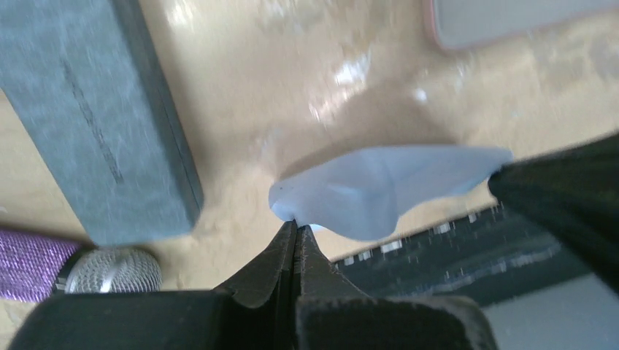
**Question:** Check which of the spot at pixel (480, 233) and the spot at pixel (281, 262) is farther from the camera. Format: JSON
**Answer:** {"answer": "spot at pixel (480, 233)"}

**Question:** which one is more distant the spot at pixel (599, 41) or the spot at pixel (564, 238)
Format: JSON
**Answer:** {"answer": "spot at pixel (599, 41)"}

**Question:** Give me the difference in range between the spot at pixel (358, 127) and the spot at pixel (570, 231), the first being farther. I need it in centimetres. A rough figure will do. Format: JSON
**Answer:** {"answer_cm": 10}

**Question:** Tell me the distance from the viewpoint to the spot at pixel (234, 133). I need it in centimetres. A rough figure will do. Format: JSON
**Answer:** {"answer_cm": 21}

